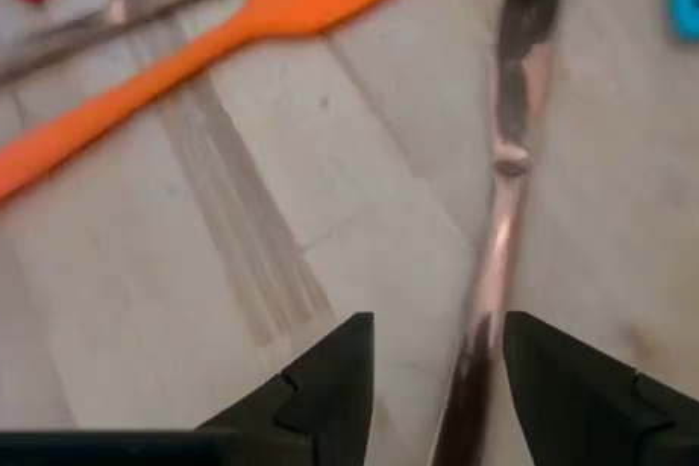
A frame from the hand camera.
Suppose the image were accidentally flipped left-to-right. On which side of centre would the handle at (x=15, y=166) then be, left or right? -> Right.
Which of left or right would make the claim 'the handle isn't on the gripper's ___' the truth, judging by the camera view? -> Right.
